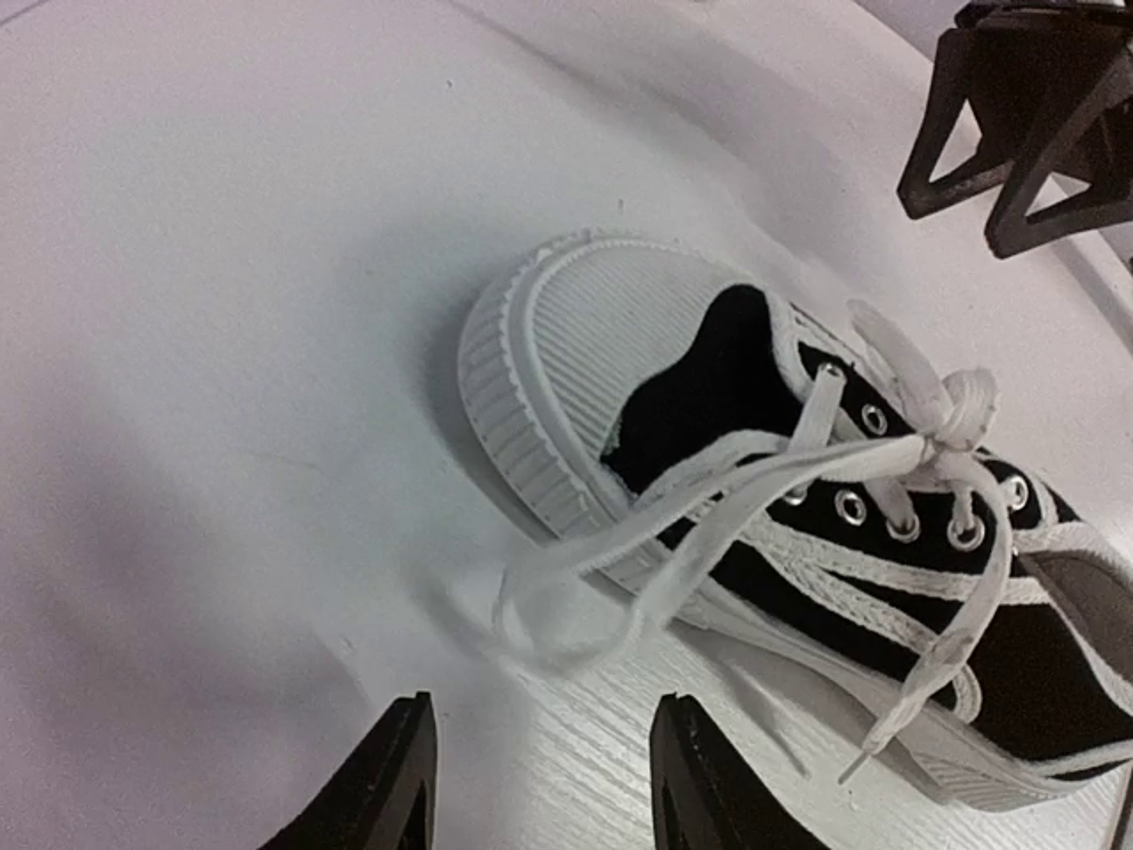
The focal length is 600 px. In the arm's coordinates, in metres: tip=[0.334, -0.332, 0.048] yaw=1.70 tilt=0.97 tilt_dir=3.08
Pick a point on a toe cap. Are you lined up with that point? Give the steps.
Toe cap: at (576, 346)
Going straight down, the gripper lands at: (505, 716)
Gap right in the picture ≈ 0.006 m
Gap up in the picture ≈ 0.077 m
Picture right, in the arm's axes = (cos(yaw), sin(yaw)) = (cos(1.70), sin(1.70)) = (-0.129, 0.992)
Picture up, in the arm's axes = (-sin(yaw), cos(yaw)) = (-0.992, -0.129)
Move = gap right × picture right + gap up × picture up = 0.006 × (-0.129, 0.992) + 0.077 × (-0.992, -0.129) = (-0.077, -0.004) m
Goal = tip + move = (0.334, -0.332) + (-0.077, -0.004) = (0.257, -0.336) m
Distance to move = √((-0.077)² + (-0.004)²) = 0.077 m
Lined up (within 0.02 m)? 0.077 ≥ 0.02, so no
